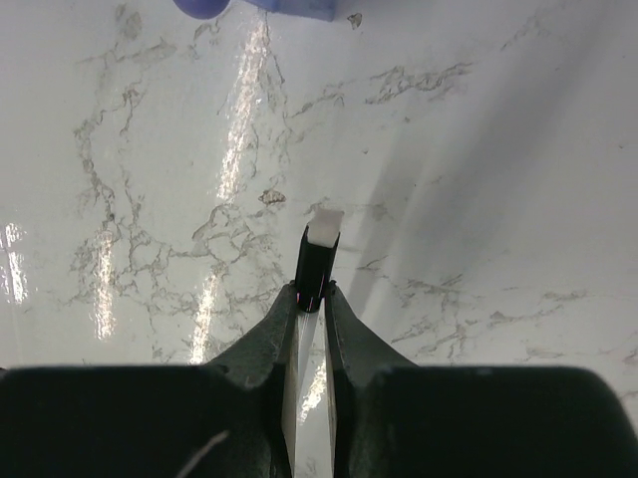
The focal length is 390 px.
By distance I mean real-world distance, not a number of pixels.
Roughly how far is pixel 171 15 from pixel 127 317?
177 millimetres

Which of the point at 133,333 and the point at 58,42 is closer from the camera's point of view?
the point at 58,42

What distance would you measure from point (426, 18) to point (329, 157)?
0.063 metres

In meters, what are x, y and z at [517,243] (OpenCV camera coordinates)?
(0.086, 0.002, 0.167)

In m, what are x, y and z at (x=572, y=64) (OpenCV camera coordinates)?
(0.089, -0.061, 0.134)

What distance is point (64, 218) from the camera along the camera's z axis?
0.221 m

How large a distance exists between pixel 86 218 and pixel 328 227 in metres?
0.160

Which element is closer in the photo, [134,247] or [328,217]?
[328,217]

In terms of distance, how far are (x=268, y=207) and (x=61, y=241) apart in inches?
5.39

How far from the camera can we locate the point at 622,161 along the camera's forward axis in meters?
0.144

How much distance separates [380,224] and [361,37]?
77 mm

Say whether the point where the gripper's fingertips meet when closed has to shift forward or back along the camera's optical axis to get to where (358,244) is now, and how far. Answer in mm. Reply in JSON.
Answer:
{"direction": "forward", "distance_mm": 36}

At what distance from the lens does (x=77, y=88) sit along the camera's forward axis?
183 millimetres

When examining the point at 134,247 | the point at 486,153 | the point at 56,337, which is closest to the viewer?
the point at 486,153

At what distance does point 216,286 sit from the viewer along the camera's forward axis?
217mm

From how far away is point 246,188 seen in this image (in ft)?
0.608

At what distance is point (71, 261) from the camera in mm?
235

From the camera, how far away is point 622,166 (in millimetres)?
145

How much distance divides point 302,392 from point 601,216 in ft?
0.596

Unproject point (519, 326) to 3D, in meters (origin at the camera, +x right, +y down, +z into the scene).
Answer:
(0.096, 0.041, 0.184)

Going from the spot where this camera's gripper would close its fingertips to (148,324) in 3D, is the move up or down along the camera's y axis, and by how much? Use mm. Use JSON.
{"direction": "down", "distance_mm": 32}

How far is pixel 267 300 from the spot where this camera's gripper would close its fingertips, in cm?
6.9

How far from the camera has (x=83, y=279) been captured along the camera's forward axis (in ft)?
0.787

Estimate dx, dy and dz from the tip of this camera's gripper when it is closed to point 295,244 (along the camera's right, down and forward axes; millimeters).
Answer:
(-9, -18, 43)

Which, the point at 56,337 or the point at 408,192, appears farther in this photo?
the point at 56,337

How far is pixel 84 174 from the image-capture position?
0.204 m

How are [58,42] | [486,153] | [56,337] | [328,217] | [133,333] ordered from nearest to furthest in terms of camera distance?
[328,217], [486,153], [58,42], [133,333], [56,337]
